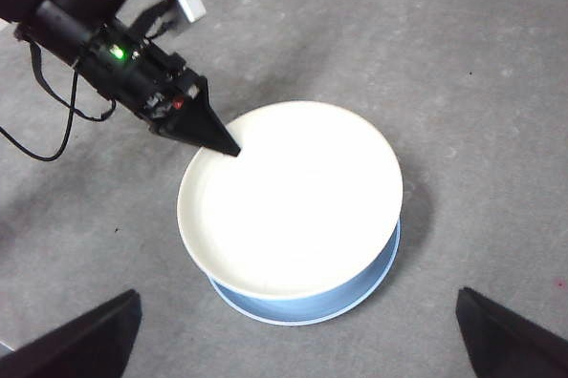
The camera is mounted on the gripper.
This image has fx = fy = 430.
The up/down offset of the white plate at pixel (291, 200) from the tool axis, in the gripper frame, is 7.2 centimeters down.
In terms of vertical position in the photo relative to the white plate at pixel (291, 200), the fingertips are further down.
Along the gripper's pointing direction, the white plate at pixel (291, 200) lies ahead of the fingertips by 26.2 centimeters.
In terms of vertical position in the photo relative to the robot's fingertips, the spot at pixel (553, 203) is further up.
